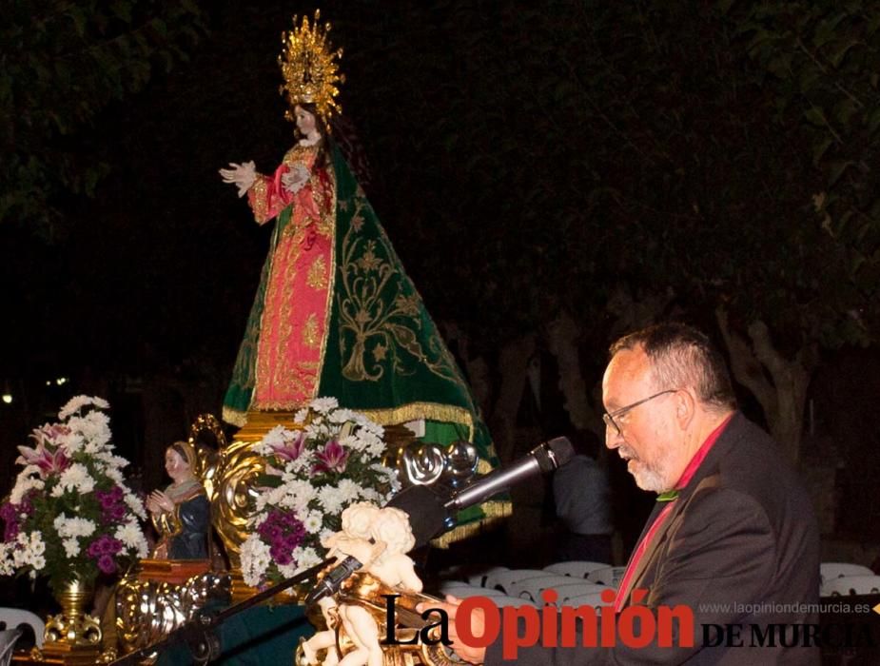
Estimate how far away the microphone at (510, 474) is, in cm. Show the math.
Edges: (446, 508), (572, 444)
Actual size parallel to the image plane ≈ 33.5 cm
Size in pixels = sqrt((572 - 446)^2 + (508 - 444)^2) = 141 px
Focal length ≈ 1510 px
Distance from the camera = focal length * actual size / size in pixels = 1510 * 33.5 / 141 = 358.8 cm
